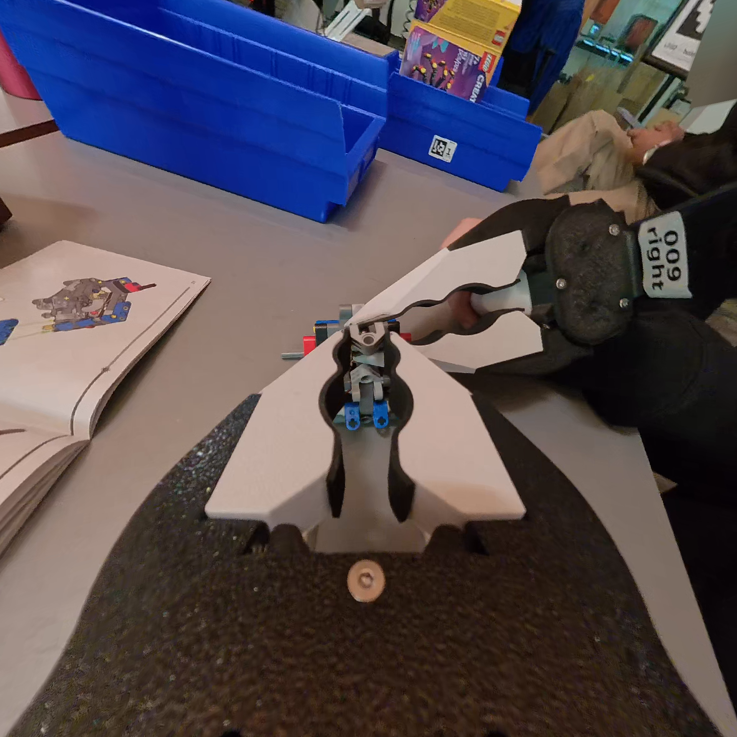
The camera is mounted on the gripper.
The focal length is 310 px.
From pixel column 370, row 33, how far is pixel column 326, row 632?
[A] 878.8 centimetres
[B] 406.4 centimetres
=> B
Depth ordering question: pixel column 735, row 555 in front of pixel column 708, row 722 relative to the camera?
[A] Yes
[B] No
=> B
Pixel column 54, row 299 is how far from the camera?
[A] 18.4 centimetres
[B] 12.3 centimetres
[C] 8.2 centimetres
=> A
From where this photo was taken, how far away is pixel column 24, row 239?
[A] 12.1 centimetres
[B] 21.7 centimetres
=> B
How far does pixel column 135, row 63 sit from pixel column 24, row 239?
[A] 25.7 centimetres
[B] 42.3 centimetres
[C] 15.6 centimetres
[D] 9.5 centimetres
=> C
